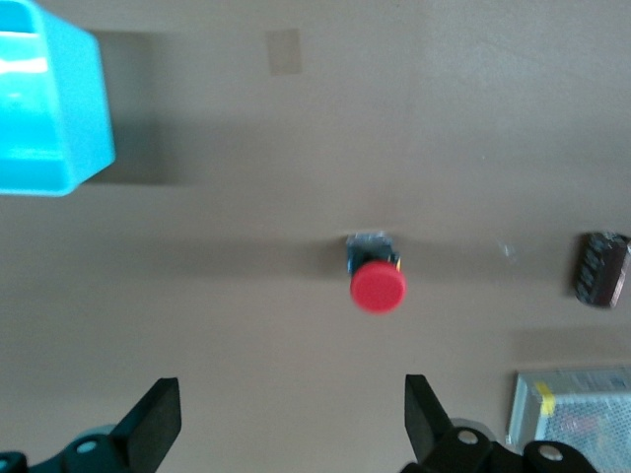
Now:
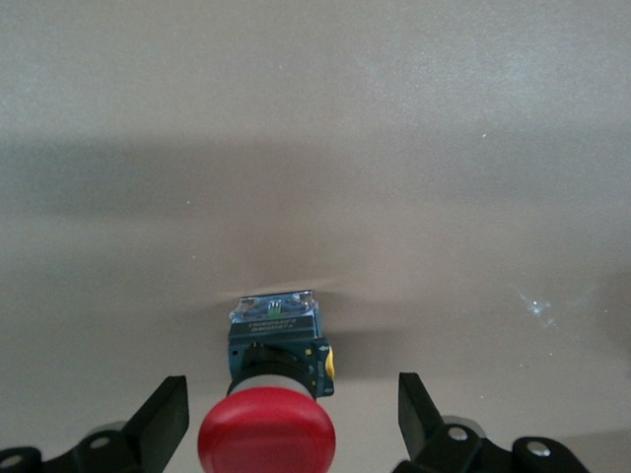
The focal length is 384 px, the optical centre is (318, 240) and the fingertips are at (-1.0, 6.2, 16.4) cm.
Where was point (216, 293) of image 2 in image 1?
[336, 230]
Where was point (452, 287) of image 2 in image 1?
[460, 235]
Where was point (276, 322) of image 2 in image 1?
[372, 245]
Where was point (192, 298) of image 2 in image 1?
[323, 232]
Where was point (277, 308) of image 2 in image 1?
[371, 240]
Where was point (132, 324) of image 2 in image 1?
[289, 244]
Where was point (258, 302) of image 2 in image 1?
[359, 236]
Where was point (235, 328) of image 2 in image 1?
[351, 247]
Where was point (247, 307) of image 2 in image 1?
[354, 239]
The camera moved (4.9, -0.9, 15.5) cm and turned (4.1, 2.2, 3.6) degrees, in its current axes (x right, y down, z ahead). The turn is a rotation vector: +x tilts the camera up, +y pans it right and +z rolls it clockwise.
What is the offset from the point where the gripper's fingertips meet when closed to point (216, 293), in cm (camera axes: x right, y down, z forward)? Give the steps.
Same point in image 1: (336, 230)
Lens distortion: small
With the camera's turn undone = (336, 230) rotated by (-4.1, -2.2, -3.6) degrees = (321, 257)
Parallax in x = 321 − 216 = 105 px
Pixels from centre = 321 − 318 = 3 px
Depth = (focal length × move right − pixels from centre × move ahead) ÷ parallax = (384 × 4.9 − 3 × 15.5) ÷ 105 = (1881.6 − 46.5) ÷ 105 = 1835.1 ÷ 105 = 17.5 cm
Right of the camera = (x − centre x) × depth ÷ focal length = (216 − 318) × 17.5 ÷ 384 = -4.6 cm
Down from the camera = (y − centre y) × depth ÷ focal length = (293 − 240) × 17.5 ÷ 384 = 2.4 cm
Offset = (right, down, depth) − fingertips = (-4.6, 2.4, 17.5) − (-1.0, 6.2, 16.4) = (-3.6, -3.8, 1.1) cm
Would the fingertips close on that exact spot? no
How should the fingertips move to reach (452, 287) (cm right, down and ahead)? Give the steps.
Same point in image 1: (460, 235)
Lens distortion: small
With the camera's turn undone = (460, 235) rotated by (-4.1, -2.2, -3.6) degrees = (444, 254)
Parallax in y = 254 − 287 = -33 px
Pixels from centre = 254 − 240 = 14 px
Depth = (focal length × move down − pixels from centre × move ahead) ÷ parallax = (384 × (-0.9) − 14 × 15.5) ÷ (-33) = (-345.6 − 217) ÷ (-33) = -562.6 ÷ (-33) = 17.0 cm
Right of the camera = (x − centre x) × depth ÷ focal length = (452 − 318) × 17.0 ÷ 384 = 5.9 cm
Down from the camera = (y − centre y) × depth ÷ focal length = (287 − 240) × 17.0 ÷ 384 = 2.1 cm
Offset = (right, down, depth) − fingertips = (5.9, 2.1, 17.0) − (-1.0, 6.2, 16.4) = (6.9, -4.1, 0.6) cm
Would the fingertips close on that exact spot? no
